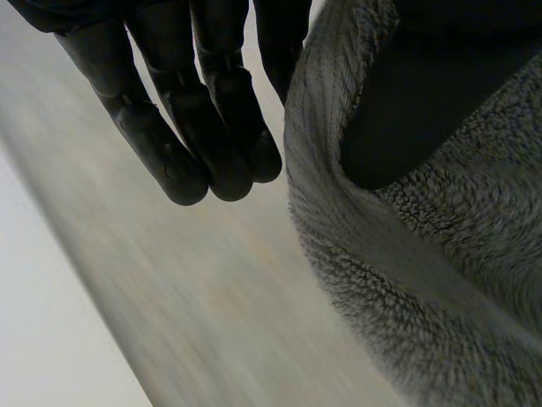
pixel x=201, y=332 compared to pixel x=6, y=158, nearer ... pixel x=201, y=332
pixel x=345, y=342 compared to pixel x=118, y=198, nearer ... pixel x=345, y=342
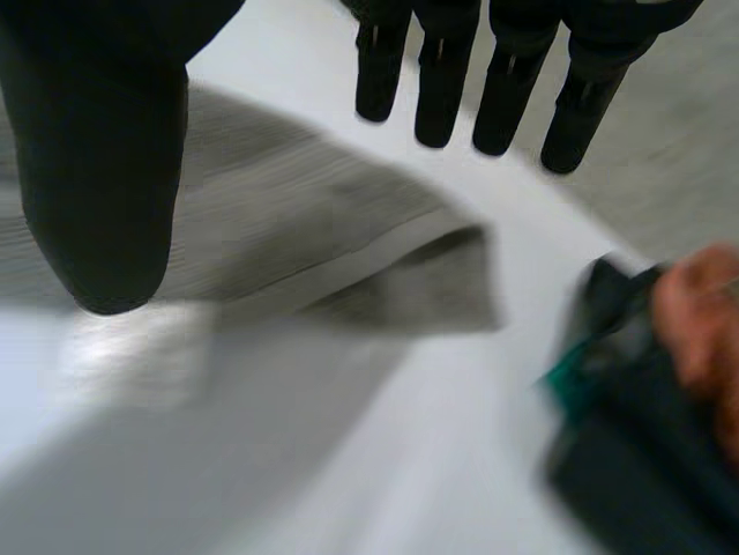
pixel x=471, y=165 compared to pixel x=681, y=308, nearer ... pixel x=681, y=308
pixel x=522, y=489 compared to pixel x=341, y=39, nearer ... pixel x=522, y=489
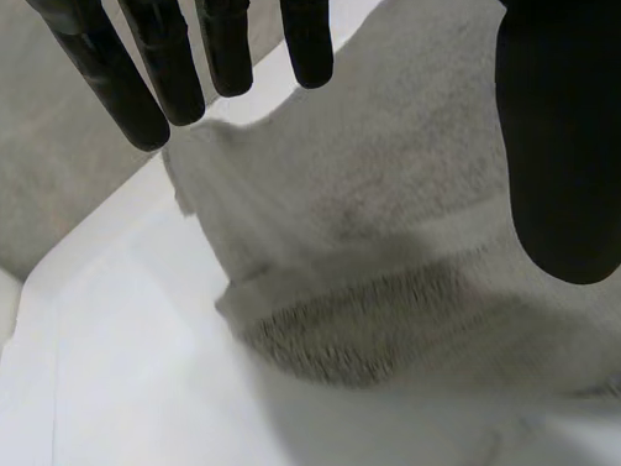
pixel x=447, y=413 compared to pixel x=203, y=257, nearer ... pixel x=447, y=413
pixel x=183, y=281 compared to pixel x=254, y=94, nearer ... pixel x=183, y=281
